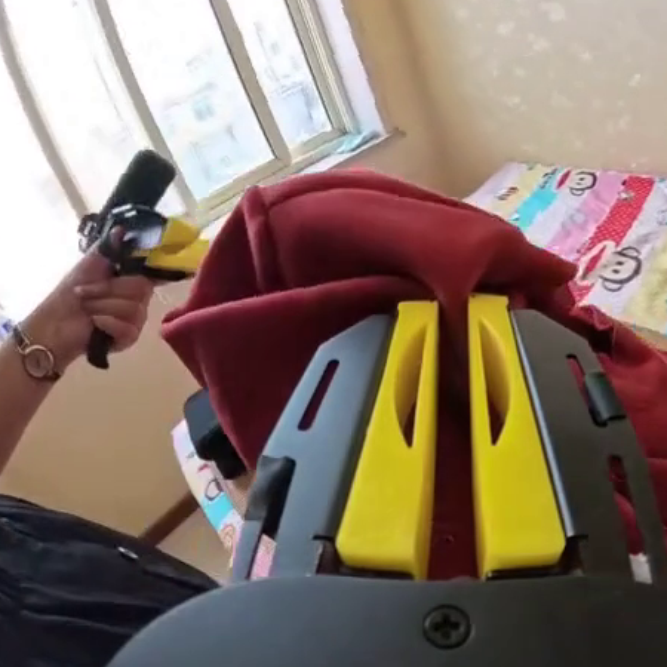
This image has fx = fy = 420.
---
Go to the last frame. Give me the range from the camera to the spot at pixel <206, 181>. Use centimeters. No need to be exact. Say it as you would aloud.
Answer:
one hundred seventy-nine centimetres
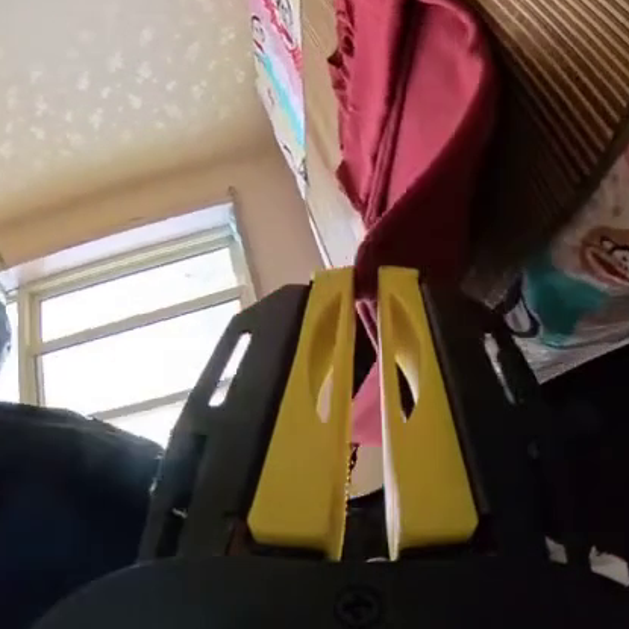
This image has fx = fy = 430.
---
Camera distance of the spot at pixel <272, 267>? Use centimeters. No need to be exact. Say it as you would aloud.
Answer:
two hundred twenty-three centimetres
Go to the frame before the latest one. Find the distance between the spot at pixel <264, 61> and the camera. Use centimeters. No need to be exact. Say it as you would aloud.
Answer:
one hundred seventy-six centimetres
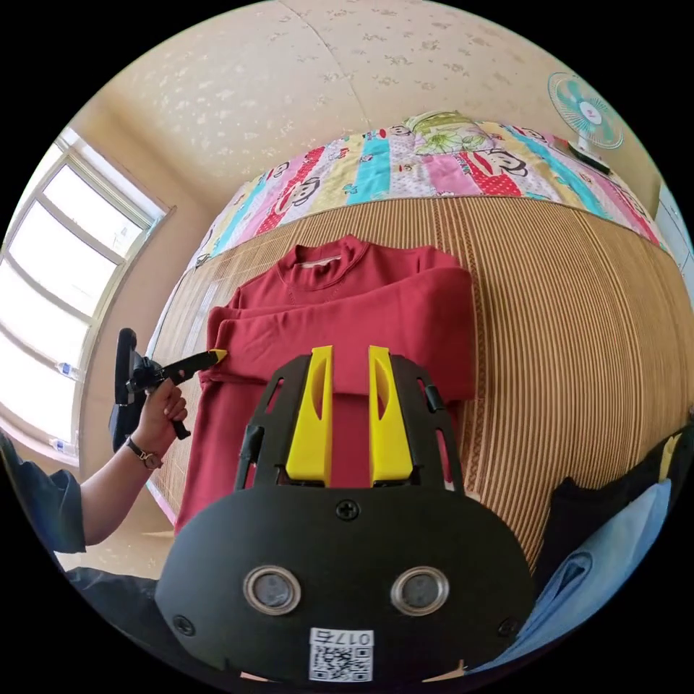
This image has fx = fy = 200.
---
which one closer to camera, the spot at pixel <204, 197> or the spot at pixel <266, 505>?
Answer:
the spot at pixel <266, 505>
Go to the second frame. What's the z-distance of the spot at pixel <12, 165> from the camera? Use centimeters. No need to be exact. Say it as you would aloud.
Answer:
two hundred one centimetres
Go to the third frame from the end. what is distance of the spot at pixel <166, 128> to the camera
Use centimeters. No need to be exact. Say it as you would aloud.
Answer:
one hundred sixty-three centimetres
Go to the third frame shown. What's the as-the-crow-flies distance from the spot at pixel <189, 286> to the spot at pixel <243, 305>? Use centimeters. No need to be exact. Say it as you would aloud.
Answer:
fifty-nine centimetres
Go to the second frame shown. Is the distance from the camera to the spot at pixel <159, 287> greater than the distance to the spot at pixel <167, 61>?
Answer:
yes
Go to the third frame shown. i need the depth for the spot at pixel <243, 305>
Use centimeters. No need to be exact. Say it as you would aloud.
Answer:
forty-seven centimetres
